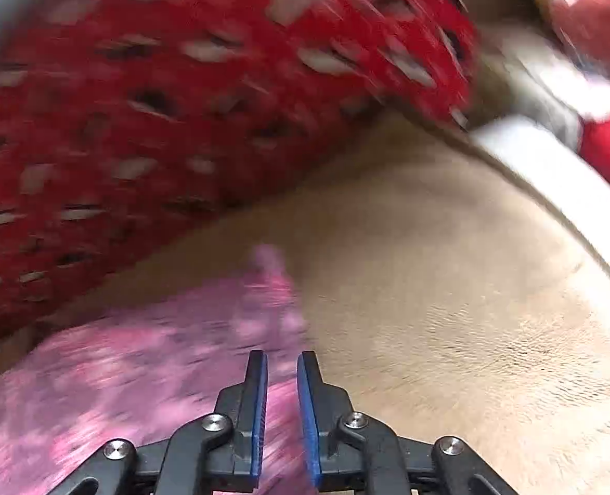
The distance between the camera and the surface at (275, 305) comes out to 17.4 centimetres.
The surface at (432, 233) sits 18.2 centimetres from the camera.
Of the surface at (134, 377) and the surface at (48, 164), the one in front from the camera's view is the surface at (134, 377).
